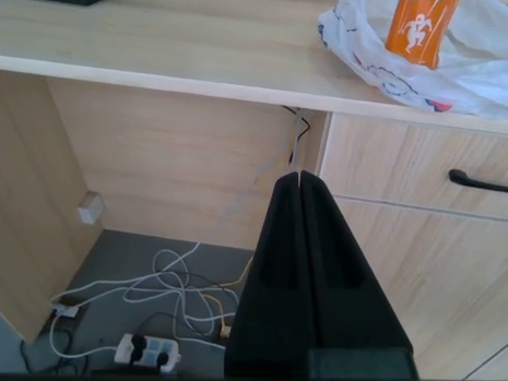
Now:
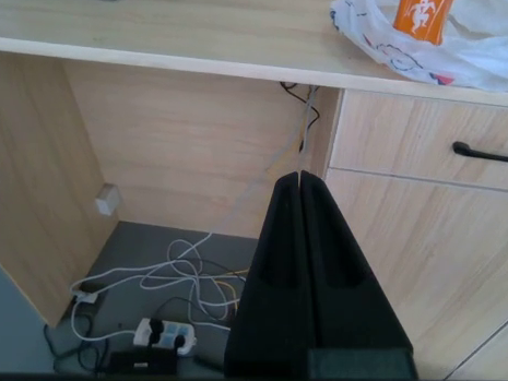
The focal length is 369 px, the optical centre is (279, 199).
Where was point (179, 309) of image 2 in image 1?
[163, 324]
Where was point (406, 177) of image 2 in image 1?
[399, 204]
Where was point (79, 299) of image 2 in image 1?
[58, 313]
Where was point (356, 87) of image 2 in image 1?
[345, 111]
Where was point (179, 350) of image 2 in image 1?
[162, 368]
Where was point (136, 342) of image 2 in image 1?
[116, 359]
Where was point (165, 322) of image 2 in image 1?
[148, 338]
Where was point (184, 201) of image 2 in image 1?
[170, 210]
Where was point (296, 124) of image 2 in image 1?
[286, 135]
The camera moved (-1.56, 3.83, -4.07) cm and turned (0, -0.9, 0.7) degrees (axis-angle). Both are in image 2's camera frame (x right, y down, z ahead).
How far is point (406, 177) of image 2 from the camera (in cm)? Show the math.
Same point in image 1: (399, 204)
Lens distortion: small
With the camera's turn undone = (399, 204) rotated by (0, 0.9, -0.7) degrees = (405, 203)
Parallax in y = 203 − 177 = 26 px
Pixels from centre = 203 − 199 = 4 px
Depth = (focal length × move down − pixels from centre × move ahead) / parallax = (369 × 3.83 − 4 × (-4.07)) / 26 = (1413.27 − (-16.28)) / 26 = 1429.55 / 26 = 55.0 cm
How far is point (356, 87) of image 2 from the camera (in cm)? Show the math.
Same point in image 1: (345, 111)
Lens distortion: small
With the camera's turn undone = (345, 111) rotated by (0, 0.9, -0.7) degrees = (350, 110)
Parallax in y = 110 − 87 = 23 px
Pixels from centre = 110 − 199 = -89 px
Depth = (focal length × move down − pixels from centre × move ahead) / parallax = (369 × 3.83 − (-89) × (-4.07)) / 23 = (1413.27 − 362.23) / 23 = 1051.04 / 23 = 45.7 cm
